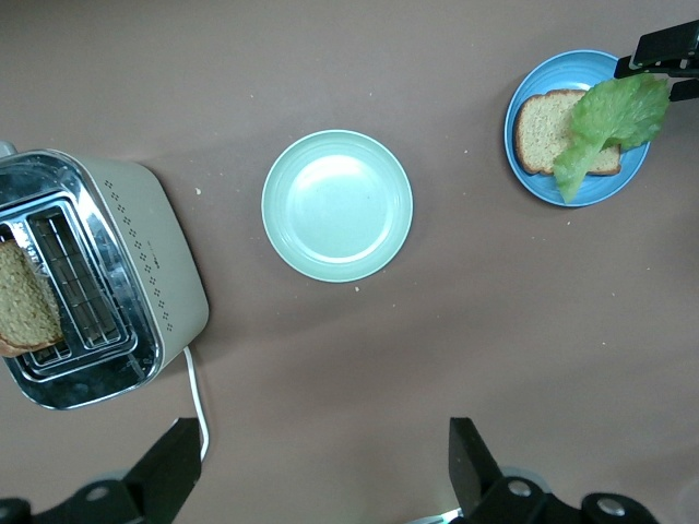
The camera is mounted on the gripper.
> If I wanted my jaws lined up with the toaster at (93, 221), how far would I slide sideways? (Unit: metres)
Left: 0.234 metres.
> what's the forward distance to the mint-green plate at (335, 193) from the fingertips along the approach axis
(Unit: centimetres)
41.9 centimetres.
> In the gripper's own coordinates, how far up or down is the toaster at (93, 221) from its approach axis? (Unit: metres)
Up: 0.085 metres.
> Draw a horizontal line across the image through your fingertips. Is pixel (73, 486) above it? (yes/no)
No.
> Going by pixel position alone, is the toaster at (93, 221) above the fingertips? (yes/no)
Yes.
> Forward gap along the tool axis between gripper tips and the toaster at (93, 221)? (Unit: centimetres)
23.8 centimetres.
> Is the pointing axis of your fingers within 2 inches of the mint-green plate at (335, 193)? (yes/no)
No.
